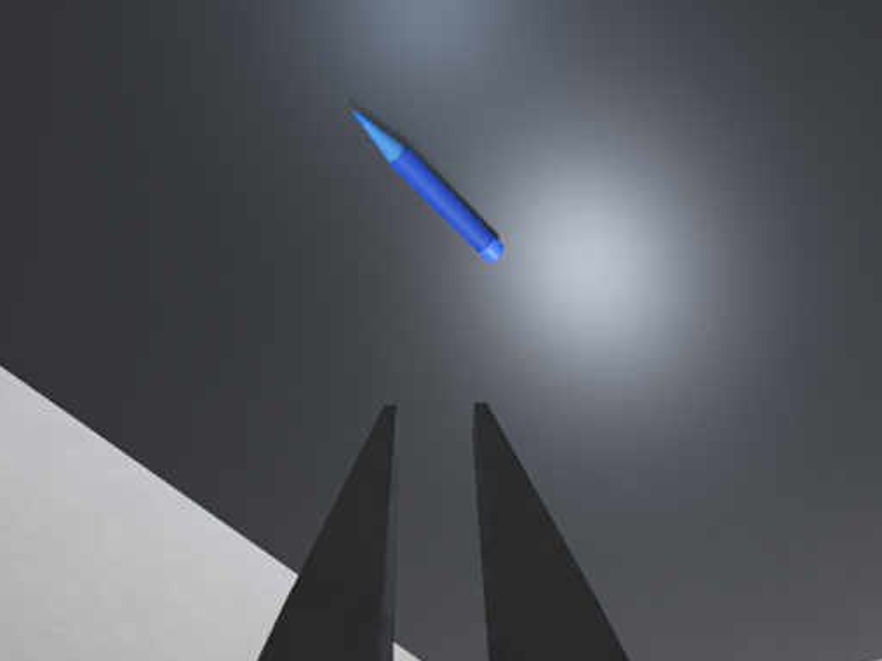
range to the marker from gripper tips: 17.7 cm
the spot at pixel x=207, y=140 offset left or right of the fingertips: left 11.4 cm
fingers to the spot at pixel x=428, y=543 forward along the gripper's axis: 18.3 cm
